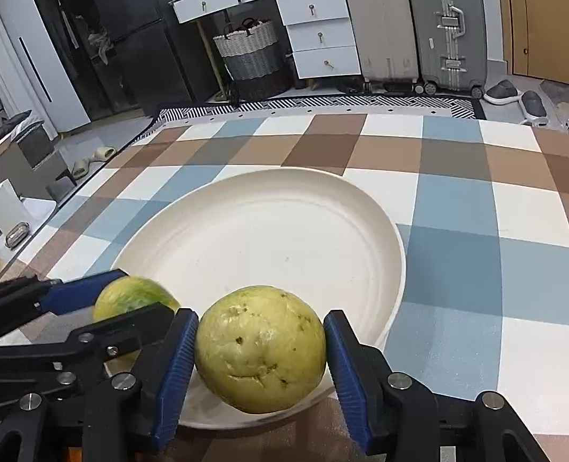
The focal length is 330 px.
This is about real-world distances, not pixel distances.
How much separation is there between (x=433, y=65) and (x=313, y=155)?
147.8 cm

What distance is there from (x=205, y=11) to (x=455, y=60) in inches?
55.60

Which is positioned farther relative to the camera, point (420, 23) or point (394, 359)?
point (420, 23)

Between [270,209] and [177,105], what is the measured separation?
2202 mm

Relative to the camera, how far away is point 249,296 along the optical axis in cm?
11.6

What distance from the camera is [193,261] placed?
9.71 inches

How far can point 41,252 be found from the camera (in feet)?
1.10

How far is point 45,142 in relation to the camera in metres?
1.49

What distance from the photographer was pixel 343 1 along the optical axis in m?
1.33

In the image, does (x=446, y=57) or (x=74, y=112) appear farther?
(x=74, y=112)

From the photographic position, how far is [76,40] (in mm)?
2040

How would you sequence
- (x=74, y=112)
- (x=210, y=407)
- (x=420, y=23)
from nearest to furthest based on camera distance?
(x=210, y=407)
(x=420, y=23)
(x=74, y=112)

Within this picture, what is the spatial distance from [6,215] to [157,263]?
648mm

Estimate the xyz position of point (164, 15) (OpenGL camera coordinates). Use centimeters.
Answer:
(-72.5, 136.8, -163.2)

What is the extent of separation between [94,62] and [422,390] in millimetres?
3066

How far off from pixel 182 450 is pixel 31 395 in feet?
0.37

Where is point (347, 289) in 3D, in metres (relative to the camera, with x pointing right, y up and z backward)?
(0.039, -0.036, -0.197)

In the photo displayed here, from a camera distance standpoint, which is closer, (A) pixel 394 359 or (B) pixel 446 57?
(A) pixel 394 359

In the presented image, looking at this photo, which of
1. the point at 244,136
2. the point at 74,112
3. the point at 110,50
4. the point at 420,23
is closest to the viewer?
the point at 244,136

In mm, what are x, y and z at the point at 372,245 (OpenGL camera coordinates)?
(58, -9, -209)

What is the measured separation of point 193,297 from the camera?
221 millimetres

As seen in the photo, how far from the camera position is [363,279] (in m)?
0.20

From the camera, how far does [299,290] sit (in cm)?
20.6
